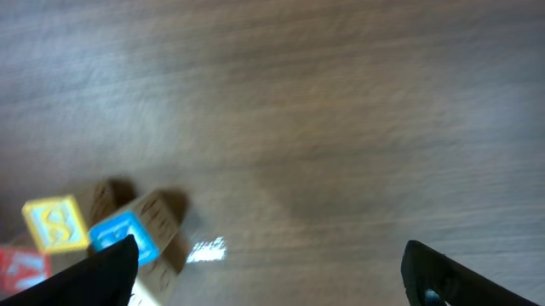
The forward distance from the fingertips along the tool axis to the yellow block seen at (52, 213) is 1.7 in.
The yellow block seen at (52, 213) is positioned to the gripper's left.
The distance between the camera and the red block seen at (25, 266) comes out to 6.0 in.
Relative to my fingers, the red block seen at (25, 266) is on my left.
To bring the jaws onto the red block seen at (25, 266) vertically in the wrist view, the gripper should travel 2.0 in down.
